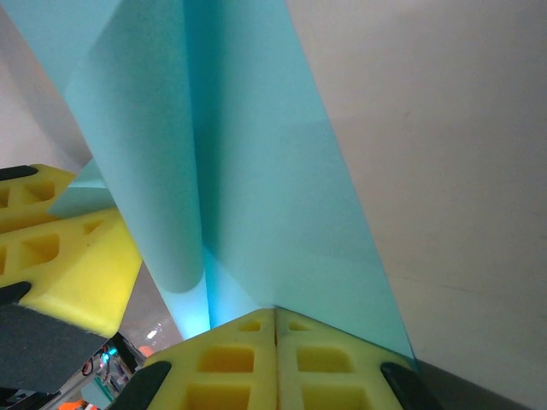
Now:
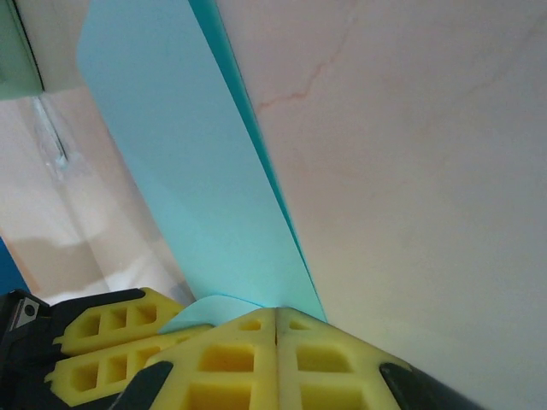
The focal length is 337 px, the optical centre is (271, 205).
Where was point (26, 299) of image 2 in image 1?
out of view
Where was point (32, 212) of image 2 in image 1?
out of view
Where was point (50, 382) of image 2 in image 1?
out of view
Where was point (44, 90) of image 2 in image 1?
out of view
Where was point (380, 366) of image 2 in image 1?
on the gripper
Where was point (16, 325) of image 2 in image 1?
out of view
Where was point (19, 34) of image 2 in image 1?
out of view
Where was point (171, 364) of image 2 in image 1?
on the gripper
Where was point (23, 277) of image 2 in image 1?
out of view
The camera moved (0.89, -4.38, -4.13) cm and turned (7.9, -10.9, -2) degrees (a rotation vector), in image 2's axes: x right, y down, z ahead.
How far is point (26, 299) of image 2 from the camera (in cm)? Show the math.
Same point in image 1: out of view, so can't triangulate
Depth by eye ≈ 17.0 cm
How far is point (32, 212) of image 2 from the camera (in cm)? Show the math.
Same point in image 1: out of view, so can't triangulate
Depth by eye ≈ 65.2 cm
